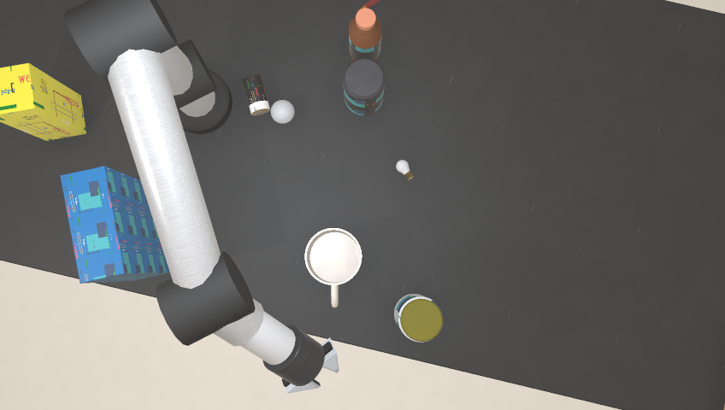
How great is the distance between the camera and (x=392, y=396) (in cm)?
183.4

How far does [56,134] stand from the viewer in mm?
1146

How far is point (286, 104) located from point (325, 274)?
0.952 ft

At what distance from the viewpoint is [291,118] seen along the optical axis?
1.158 m

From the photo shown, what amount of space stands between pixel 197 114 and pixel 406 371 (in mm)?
1007

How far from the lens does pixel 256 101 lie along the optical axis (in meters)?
1.149

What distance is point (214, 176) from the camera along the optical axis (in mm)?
1170

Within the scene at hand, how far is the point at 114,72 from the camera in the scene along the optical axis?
0.749 m

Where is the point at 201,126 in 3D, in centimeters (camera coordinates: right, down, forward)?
(-26.7, -13.0, 114.2)

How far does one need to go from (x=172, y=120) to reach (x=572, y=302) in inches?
28.62

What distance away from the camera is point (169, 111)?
773 mm

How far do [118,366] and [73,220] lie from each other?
1.021m

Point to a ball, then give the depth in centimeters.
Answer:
[282,111], 114.1 centimeters

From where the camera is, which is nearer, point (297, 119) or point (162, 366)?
point (297, 119)

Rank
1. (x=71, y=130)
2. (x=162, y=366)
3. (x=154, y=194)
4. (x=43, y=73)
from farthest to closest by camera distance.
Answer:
(x=162, y=366) → (x=71, y=130) → (x=43, y=73) → (x=154, y=194)

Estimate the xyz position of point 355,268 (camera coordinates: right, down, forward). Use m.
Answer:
(-0.012, 0.106, 1.152)

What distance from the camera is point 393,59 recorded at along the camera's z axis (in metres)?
1.190

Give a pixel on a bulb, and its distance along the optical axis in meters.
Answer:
(403, 168), 1.153 meters

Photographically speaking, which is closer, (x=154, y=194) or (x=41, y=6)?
(x=154, y=194)
